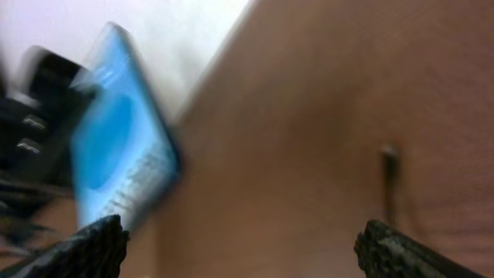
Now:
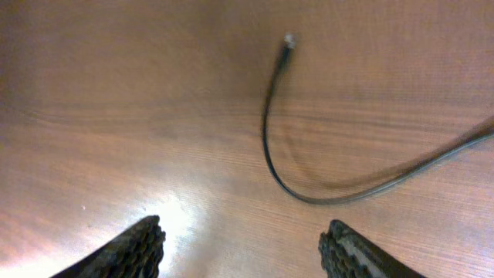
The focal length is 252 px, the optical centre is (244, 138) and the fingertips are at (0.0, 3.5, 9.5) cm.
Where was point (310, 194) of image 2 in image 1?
out of view
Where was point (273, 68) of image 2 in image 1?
[383, 183]
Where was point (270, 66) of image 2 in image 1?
[380, 183]
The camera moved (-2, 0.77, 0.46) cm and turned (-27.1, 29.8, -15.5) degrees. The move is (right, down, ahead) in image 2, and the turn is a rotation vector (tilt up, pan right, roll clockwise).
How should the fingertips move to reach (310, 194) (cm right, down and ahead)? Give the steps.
In image 1: out of view, so can't triangulate
Estimated depth: about 21.7 cm
Right of the camera = (x - centre x) * depth / focal length = (310 - 244) * 21.7 / 252 = 5.7 cm
Down from the camera = (y - centre y) * depth / focal length = (194 - 138) * 21.7 / 252 = 4.8 cm
From the fingertips = (right, down, depth) - fingertips = (5.7, 4.8, 21.7) - (0.0, 3.5, 9.5) = (5.7, 1.3, 12.2) cm
Is that point where the fingertips would close? no
